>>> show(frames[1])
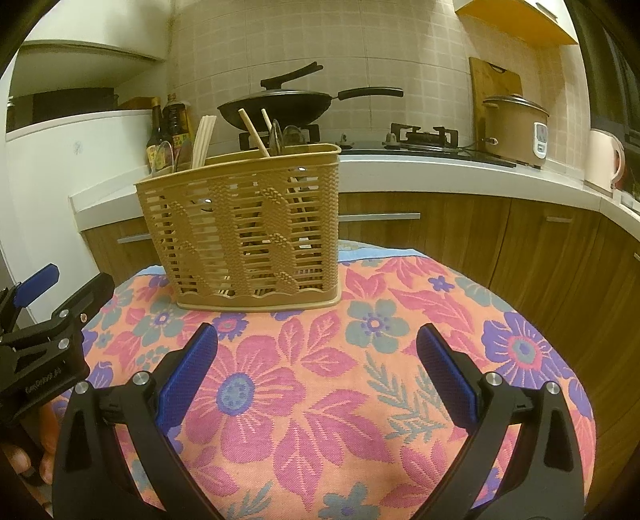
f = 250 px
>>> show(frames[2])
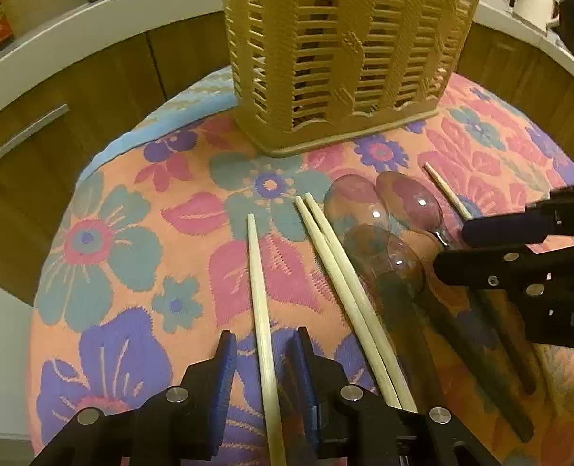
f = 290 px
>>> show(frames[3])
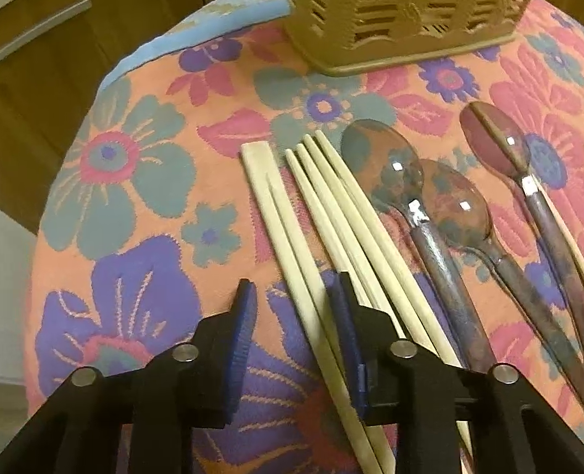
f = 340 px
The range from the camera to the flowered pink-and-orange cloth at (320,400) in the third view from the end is 155 millimeters.
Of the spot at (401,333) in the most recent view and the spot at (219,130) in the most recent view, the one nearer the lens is the spot at (401,333) in the most recent view.
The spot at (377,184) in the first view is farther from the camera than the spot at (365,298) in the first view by 115 millimeters.
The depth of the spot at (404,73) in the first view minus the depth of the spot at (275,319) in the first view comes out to 479 millimeters.
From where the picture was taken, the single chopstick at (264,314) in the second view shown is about 129 millimeters away.
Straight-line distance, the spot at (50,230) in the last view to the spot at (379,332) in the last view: 159 millimeters.
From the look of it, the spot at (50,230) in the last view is 142 millimeters from the camera.
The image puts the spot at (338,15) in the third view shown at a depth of 140 millimeters.
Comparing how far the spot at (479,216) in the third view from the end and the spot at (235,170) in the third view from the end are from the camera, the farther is the spot at (479,216) in the third view from the end.
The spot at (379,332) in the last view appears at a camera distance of 92 millimeters.
